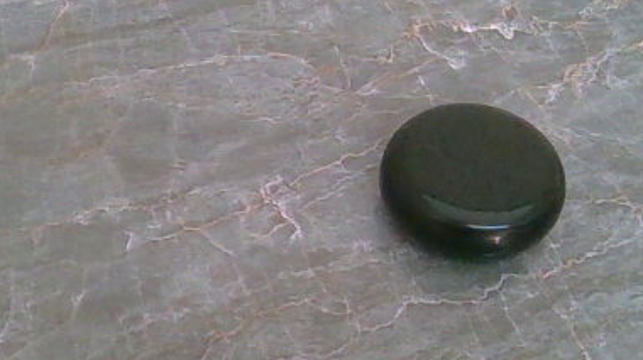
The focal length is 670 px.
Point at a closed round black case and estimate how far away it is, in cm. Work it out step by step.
Position in the image: (472, 176)
Opposite edges: (379, 180), (564, 180)
Size in the image = 564 - 379 = 185 px
Actual size ≈ 4.9 cm
Distance from the camera = focal length · actual size / size in the image = 670 · 4.9 / 185 = 17.7 cm
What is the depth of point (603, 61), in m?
0.224
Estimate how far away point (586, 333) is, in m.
0.167
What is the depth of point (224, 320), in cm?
17.8
